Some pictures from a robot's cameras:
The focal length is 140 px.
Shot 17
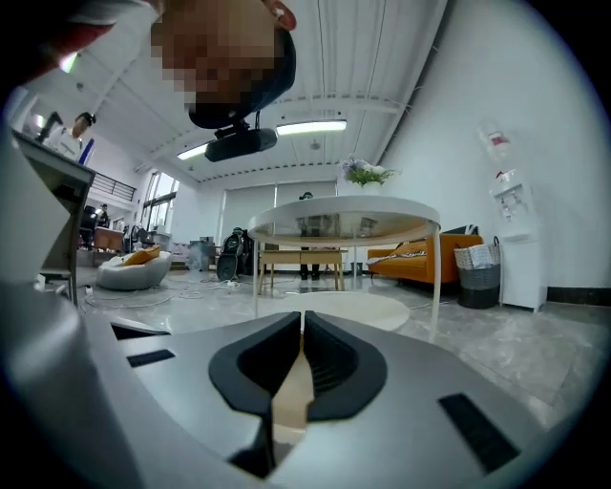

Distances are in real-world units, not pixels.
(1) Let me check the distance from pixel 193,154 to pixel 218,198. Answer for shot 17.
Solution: 1.69 m
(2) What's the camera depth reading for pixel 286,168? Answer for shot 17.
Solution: 3.77 m
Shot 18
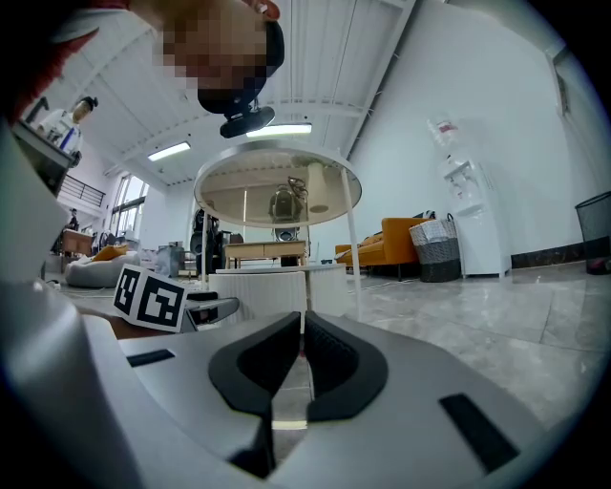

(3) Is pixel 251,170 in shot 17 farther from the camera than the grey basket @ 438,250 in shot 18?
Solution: yes
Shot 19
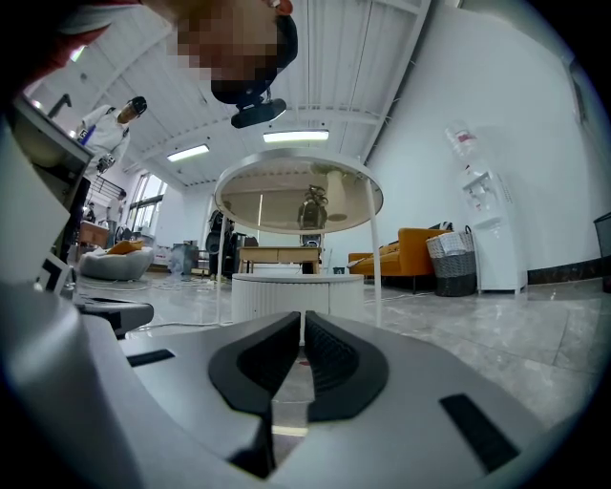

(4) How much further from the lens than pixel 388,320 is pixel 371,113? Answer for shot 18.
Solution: 1.58 m
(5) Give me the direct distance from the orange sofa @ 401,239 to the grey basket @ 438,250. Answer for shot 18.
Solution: 0.37 m
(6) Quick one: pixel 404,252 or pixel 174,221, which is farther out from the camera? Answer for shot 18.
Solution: pixel 174,221
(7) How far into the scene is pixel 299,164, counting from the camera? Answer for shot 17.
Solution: 3.63 m
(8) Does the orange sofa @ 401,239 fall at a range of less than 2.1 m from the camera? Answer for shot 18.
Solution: yes
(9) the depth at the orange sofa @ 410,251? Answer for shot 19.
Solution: 1.04 m
